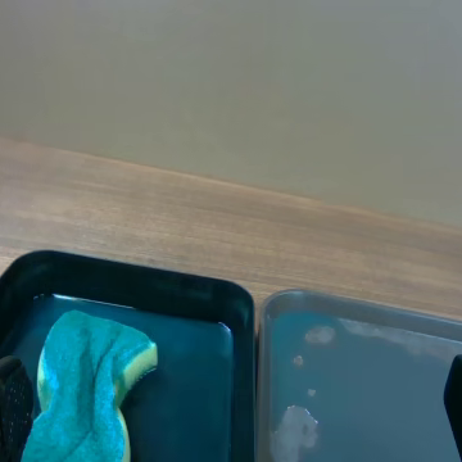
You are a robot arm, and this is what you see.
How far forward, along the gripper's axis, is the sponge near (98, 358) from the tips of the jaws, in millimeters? about 132 mm
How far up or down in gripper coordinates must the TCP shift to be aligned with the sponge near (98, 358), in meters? 0.117 m down
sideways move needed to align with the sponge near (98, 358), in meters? 0.090 m left
